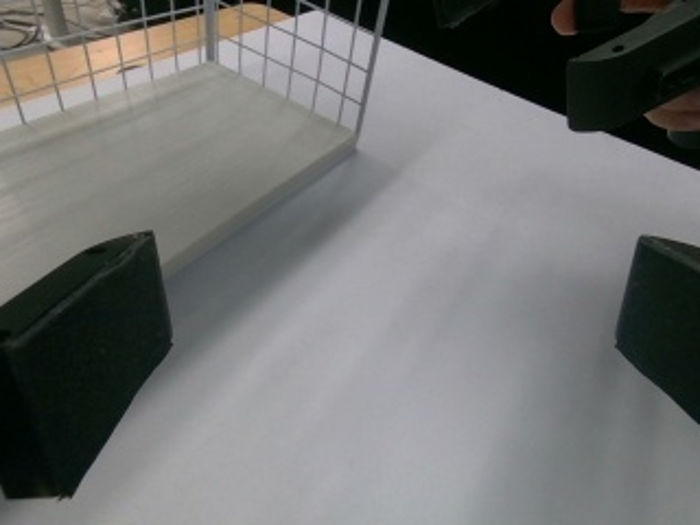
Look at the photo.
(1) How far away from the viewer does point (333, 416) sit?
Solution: 0.219 meters
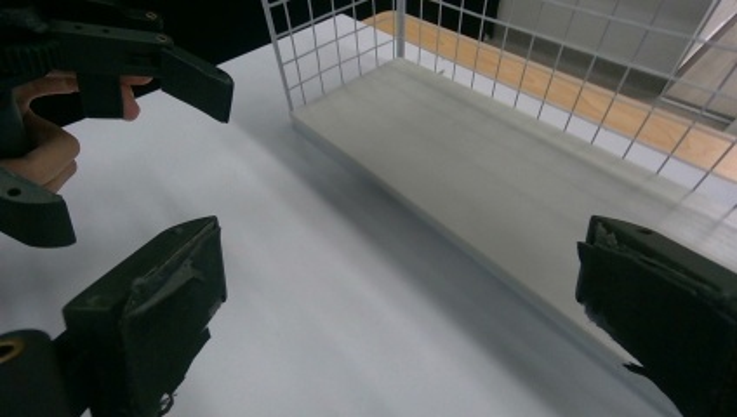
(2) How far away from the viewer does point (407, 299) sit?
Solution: 0.252 meters
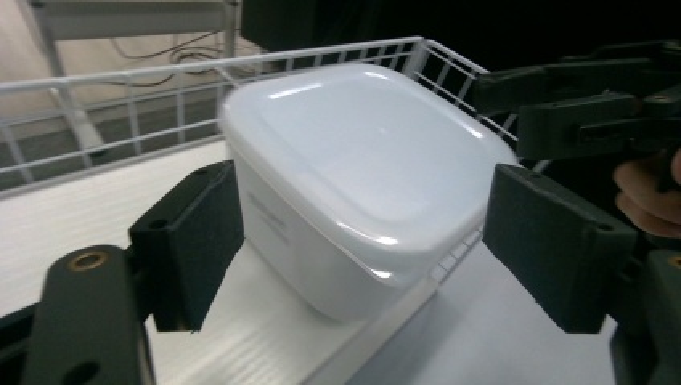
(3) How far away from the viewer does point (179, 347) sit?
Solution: 0.134 meters
